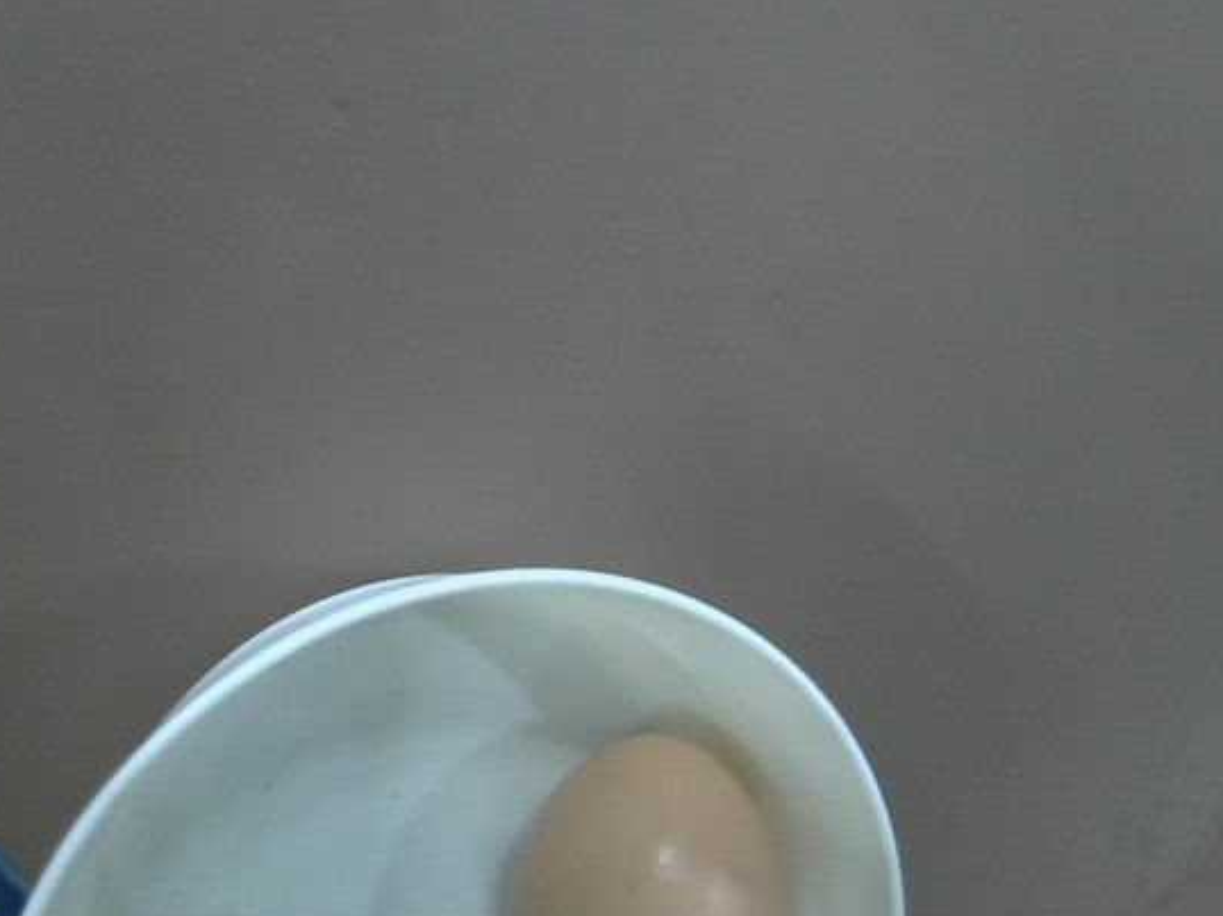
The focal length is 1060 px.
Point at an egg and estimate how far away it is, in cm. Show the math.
Location: (646, 876)
Edges: (521, 855), (776, 855)
Size in the image = 776 - 521 = 255 px
Physical size ≈ 4.2 cm
Distance = focal length · physical size / size in the image = 1060 · 4.2 / 255 = 17.5 cm
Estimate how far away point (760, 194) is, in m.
0.19
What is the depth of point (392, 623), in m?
0.17
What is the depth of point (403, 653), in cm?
17.5
